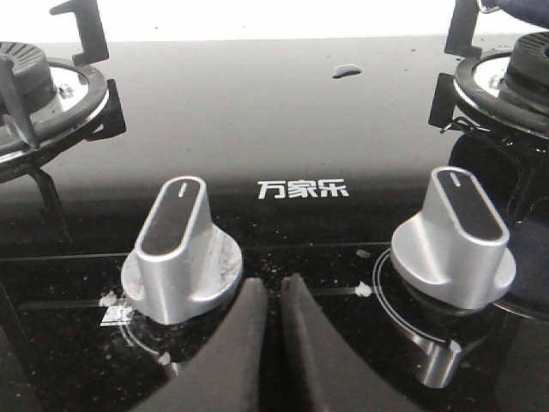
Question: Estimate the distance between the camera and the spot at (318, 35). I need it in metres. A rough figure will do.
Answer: Around 0.49 m.

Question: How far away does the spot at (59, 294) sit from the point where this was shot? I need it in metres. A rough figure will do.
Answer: Around 0.17 m.

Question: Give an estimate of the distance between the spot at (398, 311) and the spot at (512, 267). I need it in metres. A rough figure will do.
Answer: Around 0.04 m.

